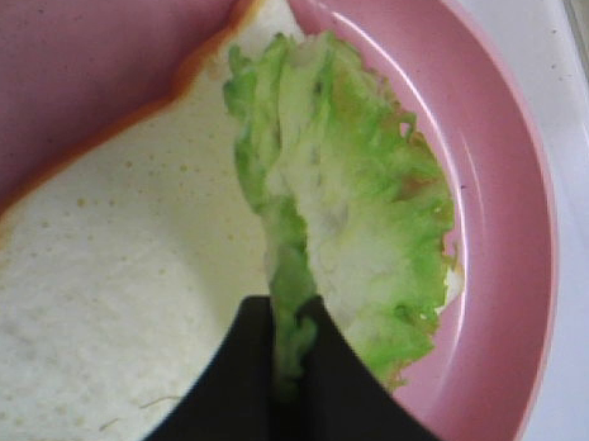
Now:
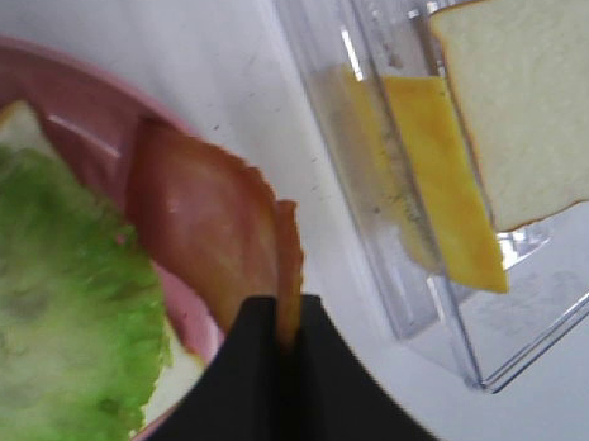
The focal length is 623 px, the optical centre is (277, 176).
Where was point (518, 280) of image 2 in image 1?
out of view
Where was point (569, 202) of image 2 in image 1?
out of view
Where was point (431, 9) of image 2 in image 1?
out of view
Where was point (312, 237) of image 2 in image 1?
[552, 124]
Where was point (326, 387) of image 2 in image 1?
on the gripper
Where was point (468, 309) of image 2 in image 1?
out of view
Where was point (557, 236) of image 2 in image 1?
out of view
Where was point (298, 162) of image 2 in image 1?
[537, 37]
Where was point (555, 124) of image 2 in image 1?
out of view
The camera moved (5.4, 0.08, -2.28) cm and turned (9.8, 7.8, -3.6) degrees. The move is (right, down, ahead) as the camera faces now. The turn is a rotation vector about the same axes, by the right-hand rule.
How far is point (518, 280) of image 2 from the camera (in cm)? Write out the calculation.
In image 1: out of view, so can't triangulate
Depth by eye ≈ 31.4 cm
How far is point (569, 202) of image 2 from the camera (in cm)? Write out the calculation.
In image 1: out of view, so can't triangulate
Depth by eye ≈ 28.5 cm
